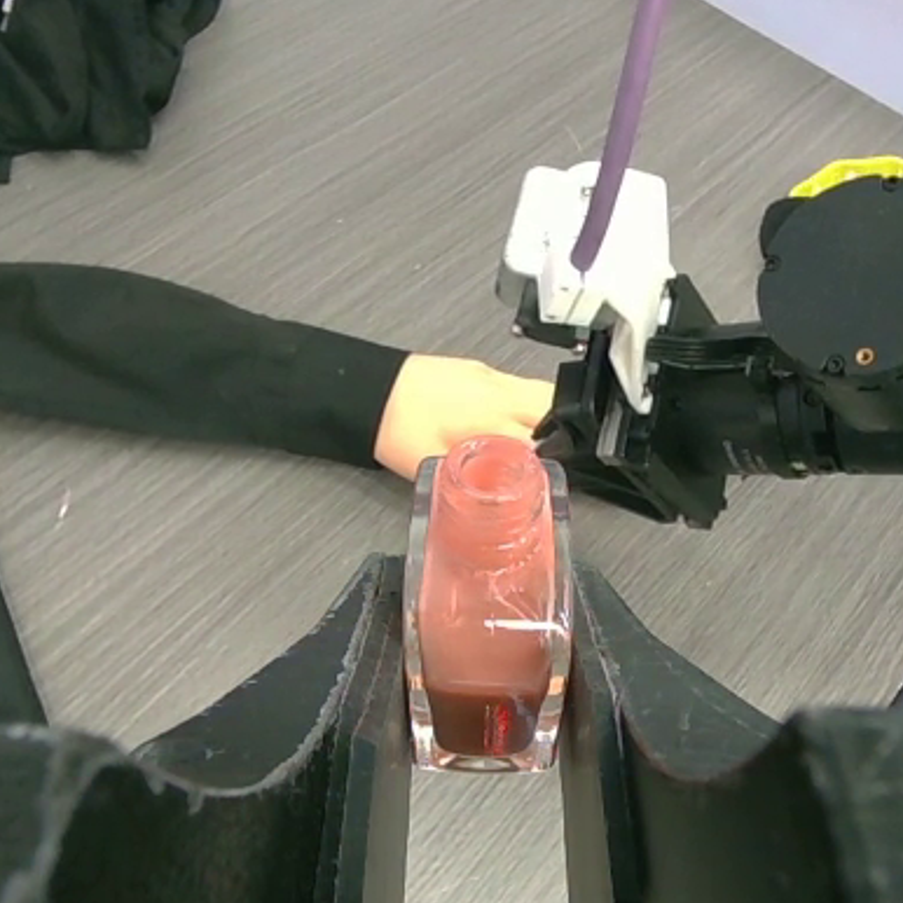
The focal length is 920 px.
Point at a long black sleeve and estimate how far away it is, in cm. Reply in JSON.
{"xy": [125, 352], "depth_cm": 46.4}
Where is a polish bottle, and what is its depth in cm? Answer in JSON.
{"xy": [490, 593], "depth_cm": 10.6}
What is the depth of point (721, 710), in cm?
8.5
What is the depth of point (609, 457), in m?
0.310
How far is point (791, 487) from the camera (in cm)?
52.2
